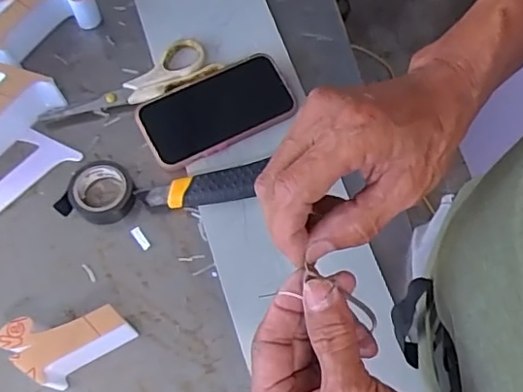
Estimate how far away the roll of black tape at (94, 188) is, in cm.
54.0
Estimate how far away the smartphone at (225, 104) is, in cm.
56.8
